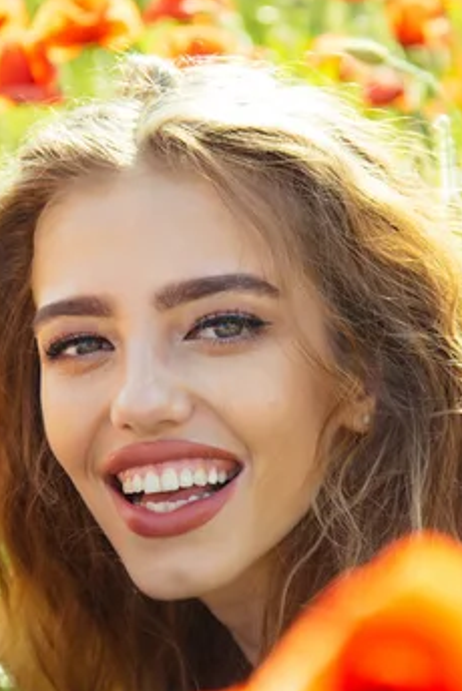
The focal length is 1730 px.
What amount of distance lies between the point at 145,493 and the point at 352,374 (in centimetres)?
23

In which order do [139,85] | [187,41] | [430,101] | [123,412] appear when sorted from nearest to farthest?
[123,412] → [139,85] → [187,41] → [430,101]

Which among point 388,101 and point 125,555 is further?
point 388,101

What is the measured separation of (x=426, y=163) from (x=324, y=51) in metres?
0.30

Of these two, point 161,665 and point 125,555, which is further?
point 161,665

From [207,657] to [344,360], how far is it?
1.70 feet

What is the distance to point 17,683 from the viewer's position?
6.51 ft

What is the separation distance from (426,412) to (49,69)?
101cm

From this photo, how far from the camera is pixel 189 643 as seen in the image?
1.98m

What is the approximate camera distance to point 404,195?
1771 mm

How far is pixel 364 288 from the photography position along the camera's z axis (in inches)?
65.8

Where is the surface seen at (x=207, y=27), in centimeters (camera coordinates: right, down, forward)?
(-3, -46, 250)

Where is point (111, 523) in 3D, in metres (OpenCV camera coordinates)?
(-0.11, 0.16, 1.59)

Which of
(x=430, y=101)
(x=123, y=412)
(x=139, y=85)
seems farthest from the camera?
(x=430, y=101)

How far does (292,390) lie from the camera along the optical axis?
156cm

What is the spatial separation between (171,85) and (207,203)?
0.25 metres

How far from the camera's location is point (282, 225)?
1.62 metres

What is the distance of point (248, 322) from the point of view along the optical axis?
1.57 metres

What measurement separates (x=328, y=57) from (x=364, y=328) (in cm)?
103

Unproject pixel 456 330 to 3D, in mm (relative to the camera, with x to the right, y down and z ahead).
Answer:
(223, -15, 1702)

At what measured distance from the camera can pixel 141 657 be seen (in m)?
1.98

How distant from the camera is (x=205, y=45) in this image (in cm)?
229
